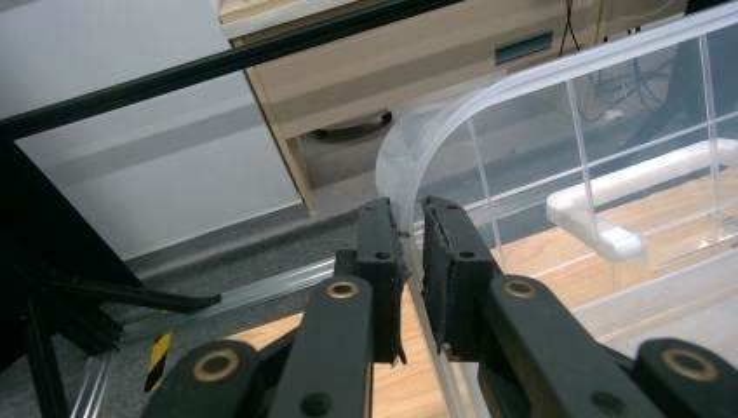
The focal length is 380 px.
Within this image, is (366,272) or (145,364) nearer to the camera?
(366,272)

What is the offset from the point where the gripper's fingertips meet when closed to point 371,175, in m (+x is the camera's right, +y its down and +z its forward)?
(0.004, -0.141, 1.454)

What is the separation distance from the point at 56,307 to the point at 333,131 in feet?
4.23

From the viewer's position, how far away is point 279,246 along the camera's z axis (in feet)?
4.49

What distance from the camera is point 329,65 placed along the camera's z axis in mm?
1174

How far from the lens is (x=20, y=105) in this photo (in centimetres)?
102.9

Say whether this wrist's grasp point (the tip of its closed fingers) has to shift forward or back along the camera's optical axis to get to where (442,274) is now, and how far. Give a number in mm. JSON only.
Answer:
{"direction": "back", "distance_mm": 25}

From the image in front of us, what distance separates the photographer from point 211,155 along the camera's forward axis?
121.7 centimetres

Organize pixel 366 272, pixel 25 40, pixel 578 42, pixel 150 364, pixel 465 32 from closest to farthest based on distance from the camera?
1. pixel 366 272
2. pixel 25 40
3. pixel 150 364
4. pixel 465 32
5. pixel 578 42

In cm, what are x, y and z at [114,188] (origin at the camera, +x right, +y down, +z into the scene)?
(-82.0, -5.9, 120.7)

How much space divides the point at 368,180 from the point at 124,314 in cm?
99.0

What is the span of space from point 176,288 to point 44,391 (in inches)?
17.16

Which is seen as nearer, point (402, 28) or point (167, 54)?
point (167, 54)

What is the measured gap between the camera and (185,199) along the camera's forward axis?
50.57 inches

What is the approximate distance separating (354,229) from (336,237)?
0.227 ft

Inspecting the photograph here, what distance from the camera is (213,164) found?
1.23 metres

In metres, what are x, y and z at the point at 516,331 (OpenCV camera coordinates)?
(0.025, 0.021, 0.064)

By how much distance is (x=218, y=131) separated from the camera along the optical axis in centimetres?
117.5

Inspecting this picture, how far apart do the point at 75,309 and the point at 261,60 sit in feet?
2.99

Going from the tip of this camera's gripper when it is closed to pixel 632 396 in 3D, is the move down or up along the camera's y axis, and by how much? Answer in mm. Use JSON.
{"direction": "down", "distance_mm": 19}

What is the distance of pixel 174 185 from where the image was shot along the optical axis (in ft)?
4.09

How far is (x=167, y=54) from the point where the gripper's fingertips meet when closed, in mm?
1166

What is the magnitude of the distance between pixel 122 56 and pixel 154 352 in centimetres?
85.8

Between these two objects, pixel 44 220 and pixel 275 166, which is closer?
pixel 44 220

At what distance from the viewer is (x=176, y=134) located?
1152 millimetres

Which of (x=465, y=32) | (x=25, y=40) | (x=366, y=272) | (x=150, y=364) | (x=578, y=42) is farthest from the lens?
(x=578, y=42)

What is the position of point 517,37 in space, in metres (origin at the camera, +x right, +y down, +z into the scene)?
(0.507, -0.575, 1.268)
